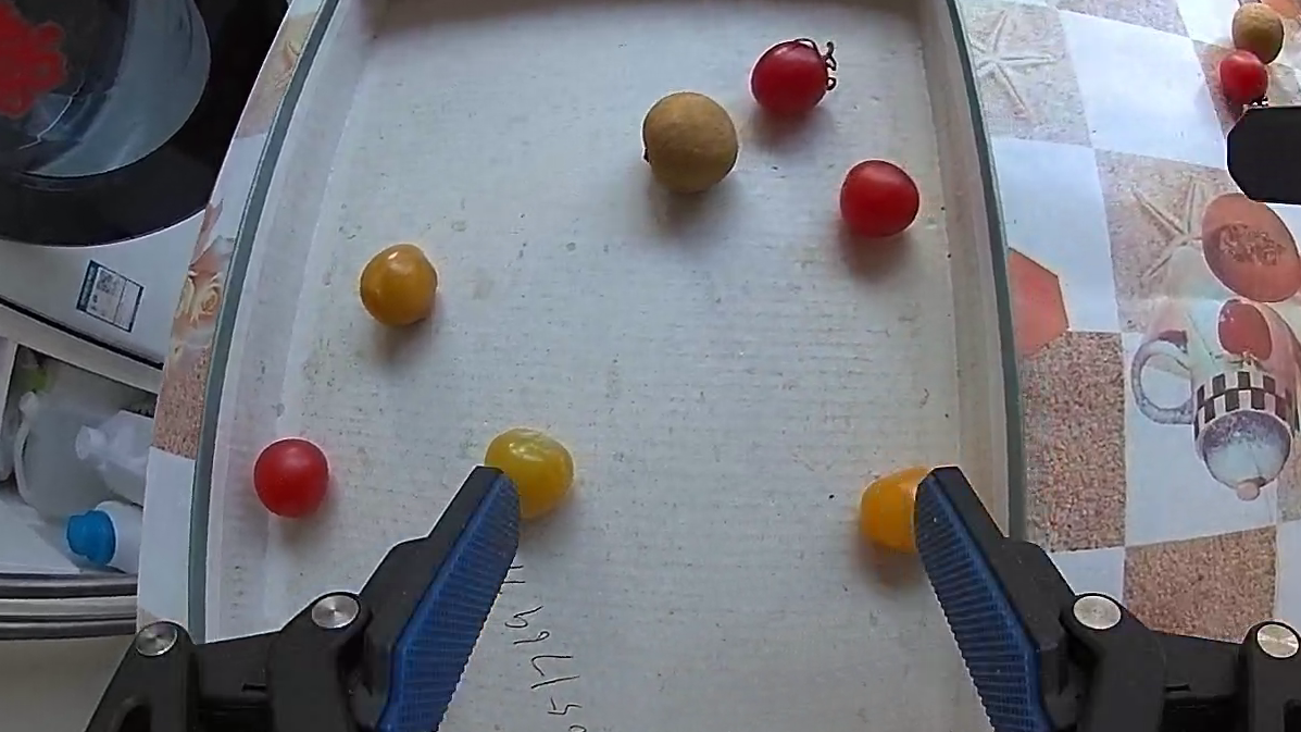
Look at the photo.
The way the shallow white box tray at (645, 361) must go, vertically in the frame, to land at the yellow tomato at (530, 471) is down.
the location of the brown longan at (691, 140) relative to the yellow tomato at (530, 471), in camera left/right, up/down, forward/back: 3.8 cm right, 8.3 cm up and 2.2 cm forward
